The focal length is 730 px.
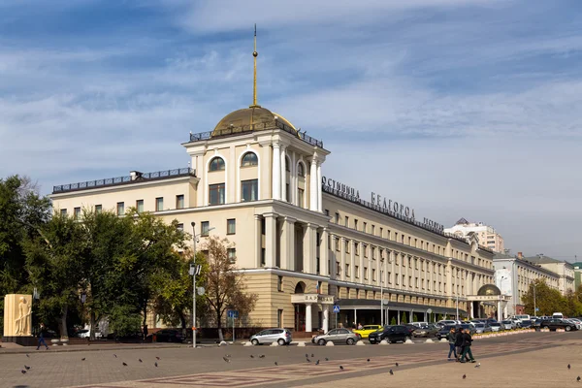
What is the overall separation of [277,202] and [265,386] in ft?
174

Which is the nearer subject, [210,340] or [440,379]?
[440,379]

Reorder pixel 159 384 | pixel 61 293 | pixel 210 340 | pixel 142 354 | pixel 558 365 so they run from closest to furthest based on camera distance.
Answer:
pixel 159 384 → pixel 558 365 → pixel 142 354 → pixel 61 293 → pixel 210 340

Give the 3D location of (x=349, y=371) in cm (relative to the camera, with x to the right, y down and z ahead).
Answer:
(224, 678, 2798)

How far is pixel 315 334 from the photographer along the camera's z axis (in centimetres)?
7900

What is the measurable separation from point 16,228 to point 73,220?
514cm

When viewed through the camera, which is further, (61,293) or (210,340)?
(210,340)

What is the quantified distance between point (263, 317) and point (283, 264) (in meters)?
6.22

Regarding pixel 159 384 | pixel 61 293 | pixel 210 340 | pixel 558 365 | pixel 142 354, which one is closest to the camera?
pixel 159 384

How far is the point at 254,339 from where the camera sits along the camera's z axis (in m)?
59.1

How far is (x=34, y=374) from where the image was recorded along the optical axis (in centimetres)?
2800

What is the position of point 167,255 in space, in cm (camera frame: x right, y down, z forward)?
(-1097, 547, 6519)

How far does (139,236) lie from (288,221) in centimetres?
1894

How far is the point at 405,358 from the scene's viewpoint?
3700 cm

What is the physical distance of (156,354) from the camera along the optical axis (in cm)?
4431

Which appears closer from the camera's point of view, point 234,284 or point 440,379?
point 440,379

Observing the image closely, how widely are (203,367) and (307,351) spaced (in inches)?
614

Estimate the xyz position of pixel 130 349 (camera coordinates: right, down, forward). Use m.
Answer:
(-11.14, 10.80, 50.97)

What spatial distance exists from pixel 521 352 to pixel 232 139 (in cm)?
4468

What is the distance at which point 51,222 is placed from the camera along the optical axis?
60188 millimetres

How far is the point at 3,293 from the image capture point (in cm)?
6069

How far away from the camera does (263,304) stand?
2901 inches

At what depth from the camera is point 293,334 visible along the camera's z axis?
74938mm
